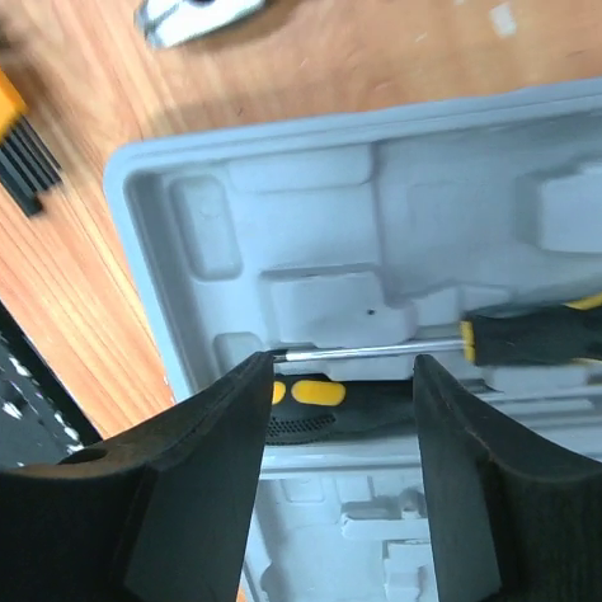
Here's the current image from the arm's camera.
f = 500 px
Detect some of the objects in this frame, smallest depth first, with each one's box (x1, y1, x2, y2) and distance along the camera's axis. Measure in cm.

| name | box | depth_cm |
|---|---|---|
| silver metal object | [274, 338, 465, 363] | 17.3 |
| yellow and black tool | [265, 375, 413, 445] | 17.7 |
| black perforated object | [267, 413, 335, 446] | 17.9 |

